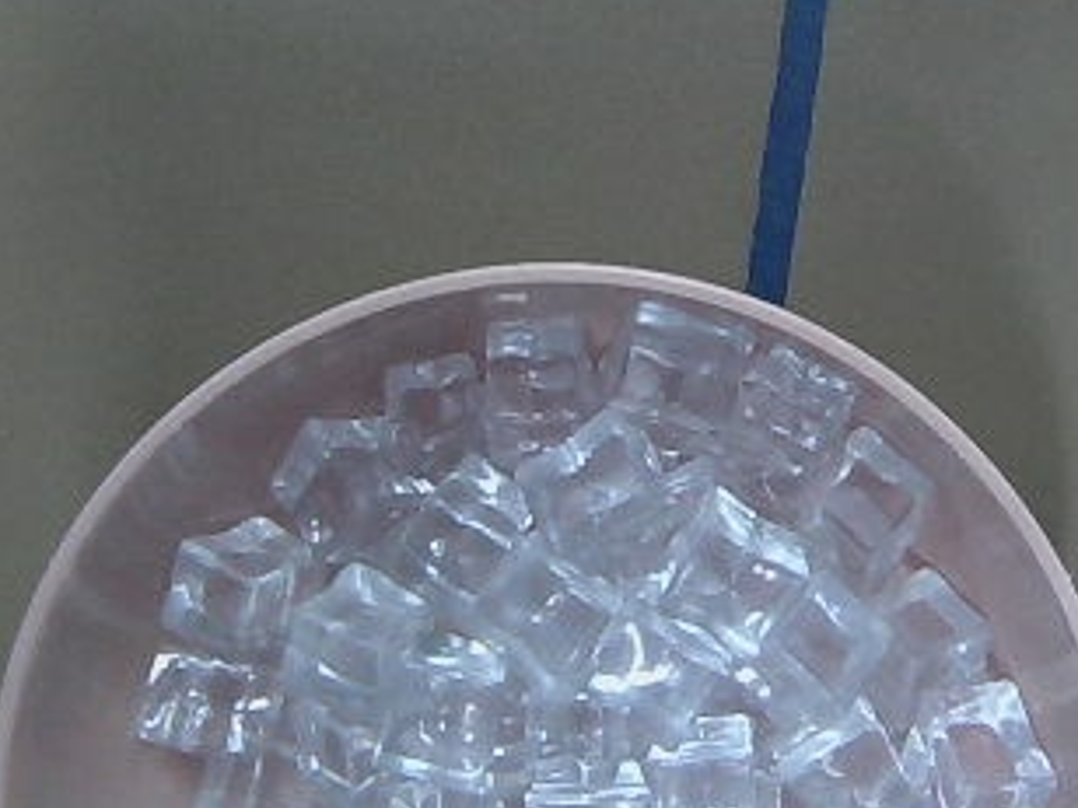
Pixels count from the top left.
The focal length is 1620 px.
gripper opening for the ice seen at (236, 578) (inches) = 0.9
